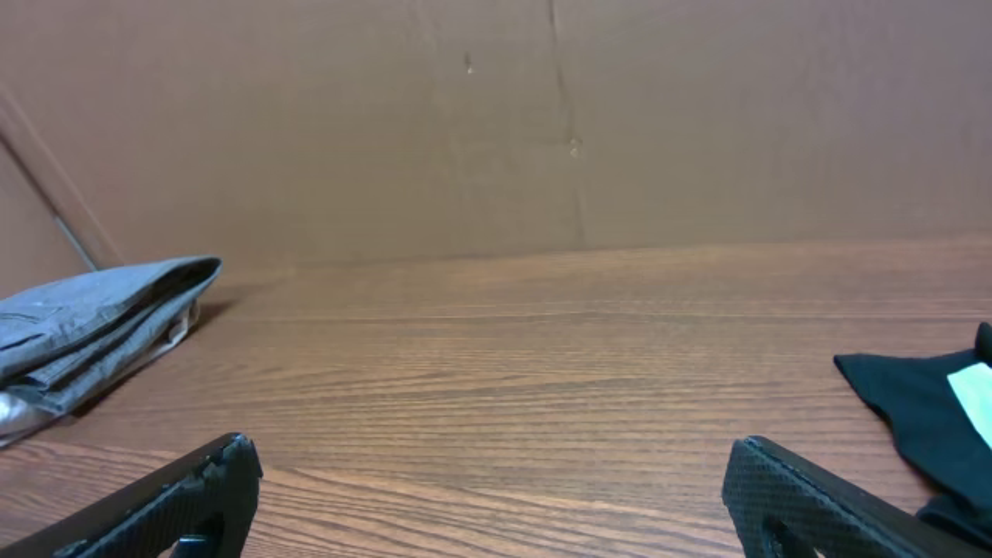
What's the remaining forward stroke to the white tag? No need to be exact.
181mm more.
How much left-right adjustment before the fingers are lined up with the black garment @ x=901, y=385? No need to be exact.
Looks like 268mm right.
Which direction, left or right, aligns the end effector with the white tag?
The answer is right.
Going 360mm along the direction the fingers point: short of the black garment still? Yes or no?
no
